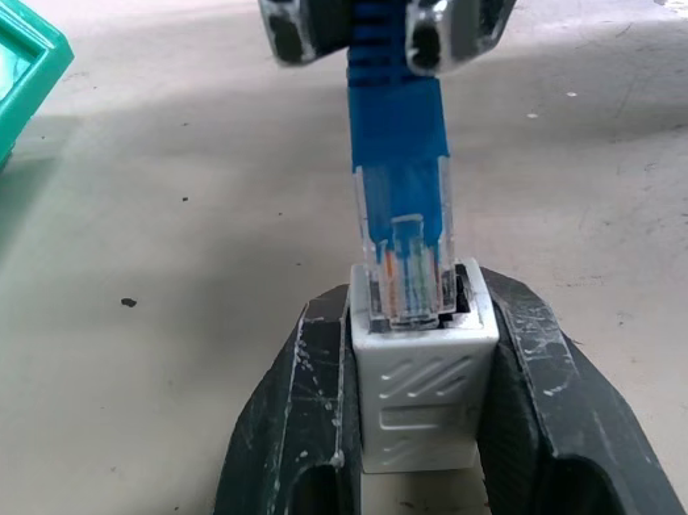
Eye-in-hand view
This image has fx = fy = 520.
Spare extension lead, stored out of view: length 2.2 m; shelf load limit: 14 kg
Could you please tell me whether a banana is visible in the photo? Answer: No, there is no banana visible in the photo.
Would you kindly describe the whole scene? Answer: Black gripper jaws hold a light grey coupler while a clear plug on a blue cable is lined up with its opening. Another metallic gripper holds the cable from above. The work surface is pale and scuffed, with part of a green object at the upper left.
What is the distance between the camera and the white coupler at [418, 375]? Reply in plain English. Answer: That's 7.2 centimeters.
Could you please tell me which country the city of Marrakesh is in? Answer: Morocco
Say how far the spot at pixel [308, 271] is from the spot at pixel [674, 255]. Reply in plain English. Answer: That's roughly 8.7 centimeters.
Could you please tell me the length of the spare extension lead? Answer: 2.2 m
Which of these is closer to the viewer: the spot at pixel [545, 128] or the spot at pixel [416, 266]? Reply in plain English. Answer: The closer one is the spot at pixel [416, 266].
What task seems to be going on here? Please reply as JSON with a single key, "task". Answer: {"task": "inserting a network cable plug into a coupler"}
